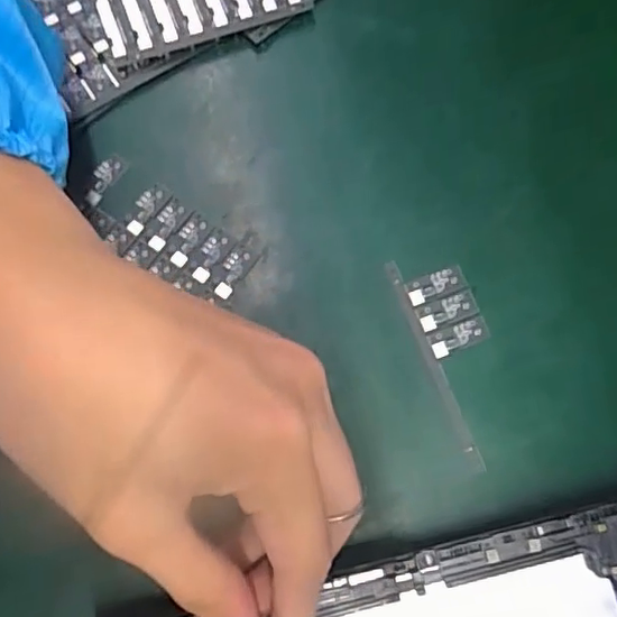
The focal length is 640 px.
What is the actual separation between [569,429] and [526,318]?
0.163ft

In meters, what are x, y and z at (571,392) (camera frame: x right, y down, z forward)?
(0.112, 0.036, 0.274)

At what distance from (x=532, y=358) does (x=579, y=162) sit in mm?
99

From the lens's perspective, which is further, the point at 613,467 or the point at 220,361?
the point at 613,467

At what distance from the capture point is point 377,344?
27.1 centimetres

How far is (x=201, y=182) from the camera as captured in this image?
0.941 ft

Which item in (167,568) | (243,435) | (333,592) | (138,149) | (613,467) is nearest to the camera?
(243,435)

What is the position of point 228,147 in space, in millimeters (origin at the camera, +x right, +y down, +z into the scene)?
(-36, -73, 292)

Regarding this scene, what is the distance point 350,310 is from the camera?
0.275 metres

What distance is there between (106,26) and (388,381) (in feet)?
0.681

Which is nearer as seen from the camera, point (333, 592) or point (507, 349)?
point (333, 592)

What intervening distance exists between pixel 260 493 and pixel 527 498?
0.450 ft

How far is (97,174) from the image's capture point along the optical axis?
286 millimetres

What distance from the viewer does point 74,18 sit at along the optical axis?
30.0 centimetres

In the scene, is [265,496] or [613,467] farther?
[613,467]

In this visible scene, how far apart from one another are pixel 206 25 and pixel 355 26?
7.0 centimetres

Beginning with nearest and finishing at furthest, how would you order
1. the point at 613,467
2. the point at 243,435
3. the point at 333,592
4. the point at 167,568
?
the point at 243,435 < the point at 167,568 < the point at 333,592 < the point at 613,467

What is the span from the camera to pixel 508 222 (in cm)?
29.1

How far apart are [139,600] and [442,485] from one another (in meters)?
0.129

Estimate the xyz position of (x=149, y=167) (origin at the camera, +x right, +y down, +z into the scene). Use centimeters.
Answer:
(-7.1, -6.3, 28.7)

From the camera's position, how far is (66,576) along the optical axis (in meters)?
0.254

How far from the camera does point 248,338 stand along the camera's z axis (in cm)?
18.6

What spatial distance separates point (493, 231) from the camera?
28.8cm
